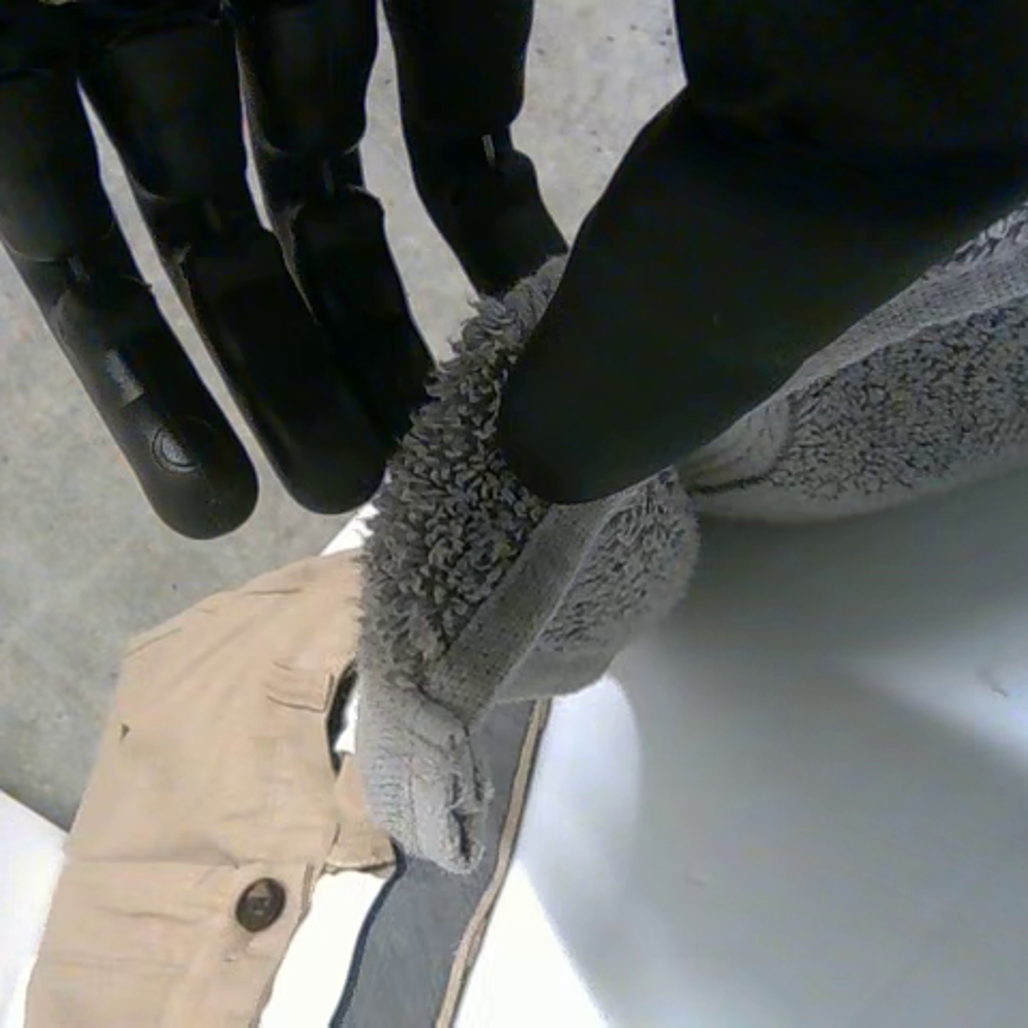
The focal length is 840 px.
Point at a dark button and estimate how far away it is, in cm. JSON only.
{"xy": [262, 900], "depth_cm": 28.5}
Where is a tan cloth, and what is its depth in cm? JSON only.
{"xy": [215, 802], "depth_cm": 33.1}
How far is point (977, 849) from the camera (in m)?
0.153
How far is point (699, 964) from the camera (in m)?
0.178
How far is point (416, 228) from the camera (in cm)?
63.8
